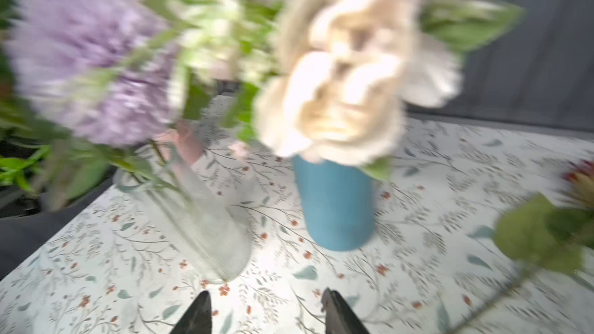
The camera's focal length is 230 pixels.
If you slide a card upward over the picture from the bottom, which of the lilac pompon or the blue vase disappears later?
the lilac pompon
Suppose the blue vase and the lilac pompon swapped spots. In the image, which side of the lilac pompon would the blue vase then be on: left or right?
left
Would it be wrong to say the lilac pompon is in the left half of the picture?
no
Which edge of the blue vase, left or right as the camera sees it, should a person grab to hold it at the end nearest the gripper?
left
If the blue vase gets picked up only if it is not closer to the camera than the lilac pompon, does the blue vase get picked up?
yes
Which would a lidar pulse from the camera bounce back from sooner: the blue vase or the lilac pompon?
the lilac pompon
